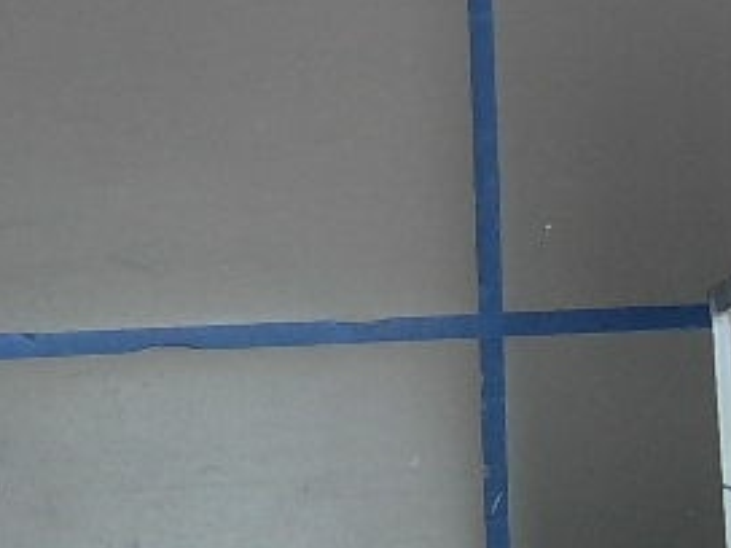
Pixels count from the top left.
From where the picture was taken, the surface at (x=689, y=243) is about 50 centimeters away.
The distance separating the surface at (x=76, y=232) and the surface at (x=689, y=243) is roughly 24 centimeters.
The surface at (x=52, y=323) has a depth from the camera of 51 centimeters.
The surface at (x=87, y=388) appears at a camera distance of 51 centimeters.
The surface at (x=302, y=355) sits 51 centimeters from the camera.
